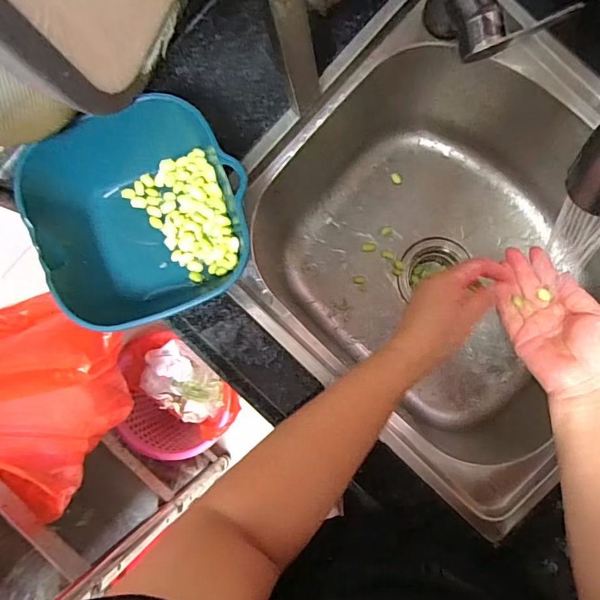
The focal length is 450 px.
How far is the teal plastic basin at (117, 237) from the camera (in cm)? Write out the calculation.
Endpoints: (36, 253), (244, 170)
True size ≈ 20.7 cm
Size in pixels = √((244 - 36)² + (253 - 170)²) = 224 px
Distance from the camera = focal length × true size / size in pixels = 450 × 20.7 / 224 = 41.6 cm
